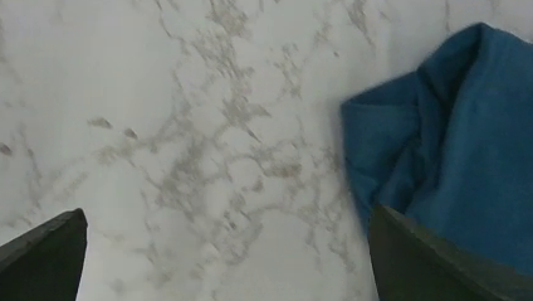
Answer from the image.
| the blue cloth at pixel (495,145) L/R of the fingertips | Right. |
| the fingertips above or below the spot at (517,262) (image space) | Above. |
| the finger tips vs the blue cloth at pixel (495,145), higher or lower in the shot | Lower. |
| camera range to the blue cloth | 30.7 cm. |
